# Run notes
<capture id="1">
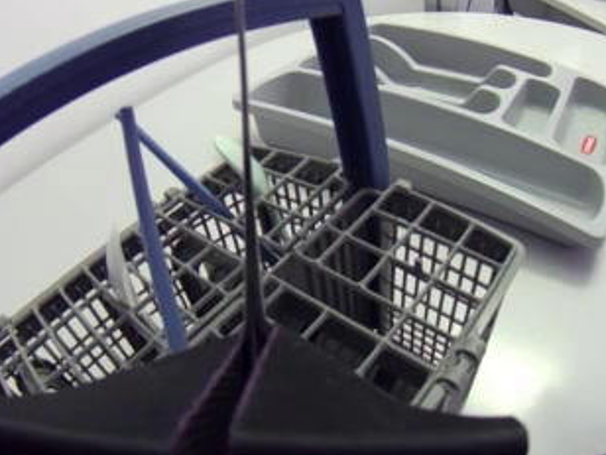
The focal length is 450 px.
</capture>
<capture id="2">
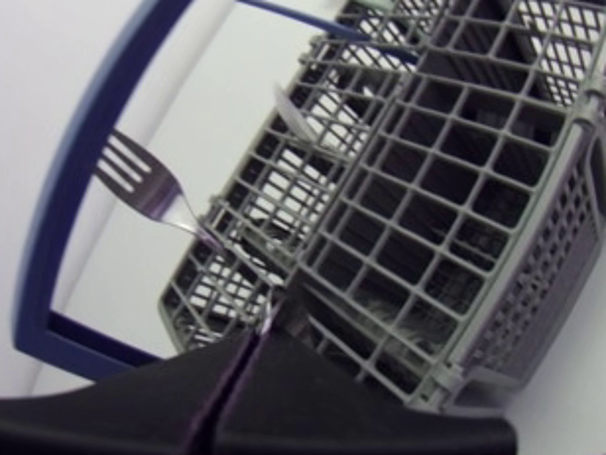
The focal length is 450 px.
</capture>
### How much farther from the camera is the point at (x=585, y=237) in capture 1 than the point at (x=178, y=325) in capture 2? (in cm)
6.2

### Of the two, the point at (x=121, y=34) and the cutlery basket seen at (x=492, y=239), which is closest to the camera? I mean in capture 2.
point at (x=121, y=34)

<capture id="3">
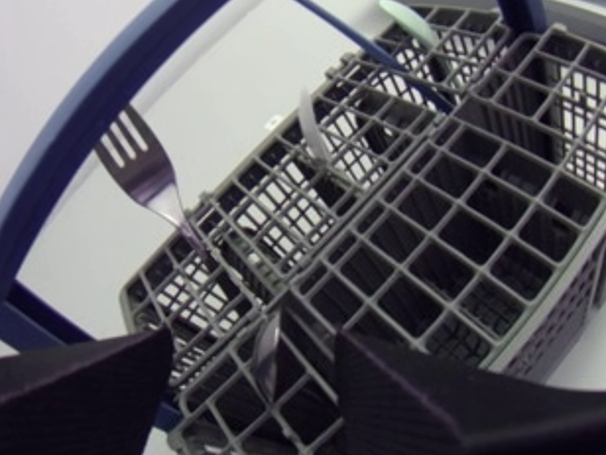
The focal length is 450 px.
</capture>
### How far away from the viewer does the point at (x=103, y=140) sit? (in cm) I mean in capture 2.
10.4

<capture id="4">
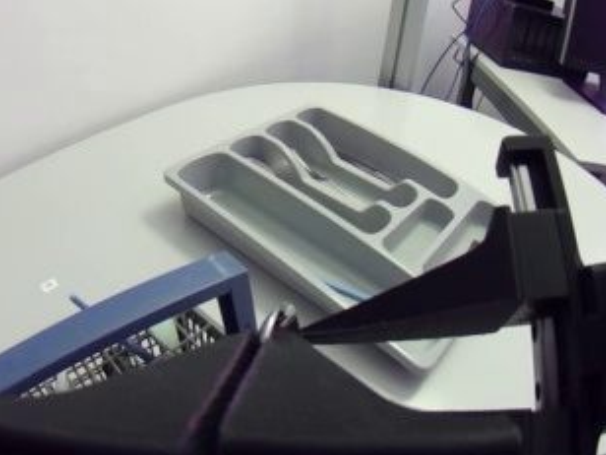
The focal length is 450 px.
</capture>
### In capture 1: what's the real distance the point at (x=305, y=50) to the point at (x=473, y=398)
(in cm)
60.0

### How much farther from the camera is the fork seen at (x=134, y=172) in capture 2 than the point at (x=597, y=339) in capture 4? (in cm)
8.8

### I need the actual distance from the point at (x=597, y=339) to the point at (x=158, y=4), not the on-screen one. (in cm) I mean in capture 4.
75.4

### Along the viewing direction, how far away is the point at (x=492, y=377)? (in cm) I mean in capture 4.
39.1

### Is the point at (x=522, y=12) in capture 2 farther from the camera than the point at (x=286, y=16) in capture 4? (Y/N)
N

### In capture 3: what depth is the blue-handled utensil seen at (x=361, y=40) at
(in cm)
18.0

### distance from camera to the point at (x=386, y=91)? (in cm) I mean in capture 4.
88.0

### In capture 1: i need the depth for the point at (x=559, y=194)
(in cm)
33.6

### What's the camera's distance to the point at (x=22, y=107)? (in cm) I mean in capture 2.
50.8

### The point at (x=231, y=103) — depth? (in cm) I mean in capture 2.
50.7

